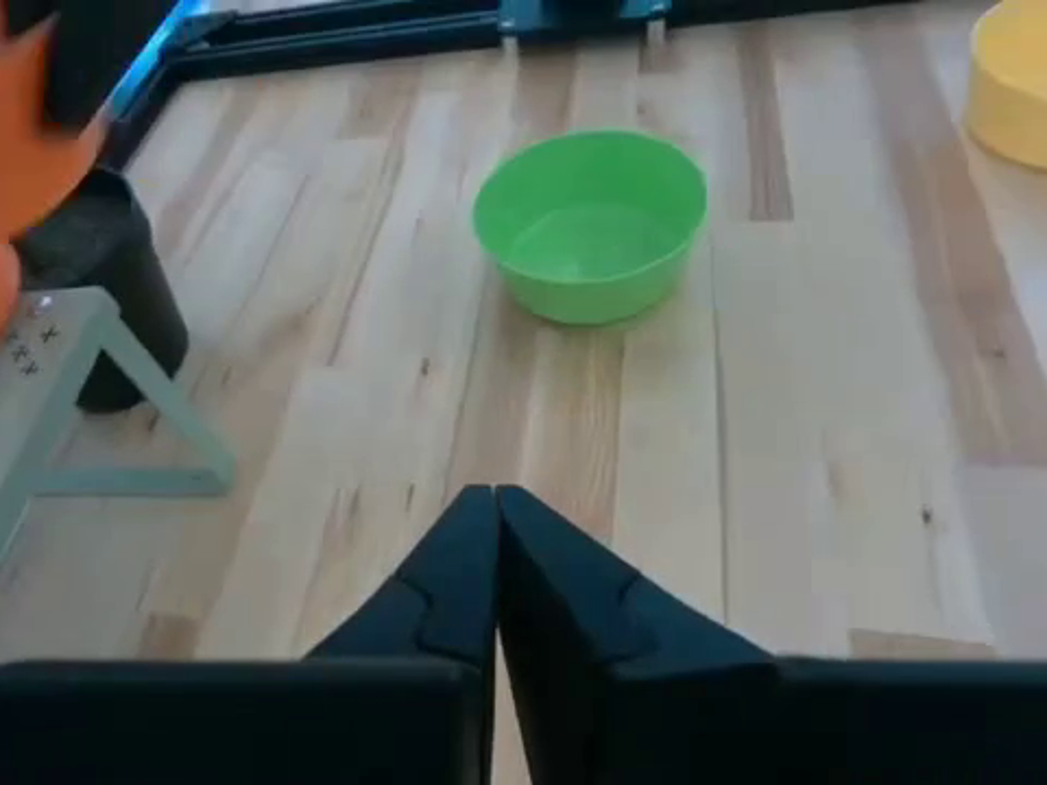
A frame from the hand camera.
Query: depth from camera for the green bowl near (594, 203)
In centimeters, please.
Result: 42.0
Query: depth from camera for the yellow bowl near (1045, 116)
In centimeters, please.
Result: 35.5
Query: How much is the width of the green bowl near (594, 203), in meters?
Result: 0.117
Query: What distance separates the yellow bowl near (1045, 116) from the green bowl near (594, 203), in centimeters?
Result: 22.6
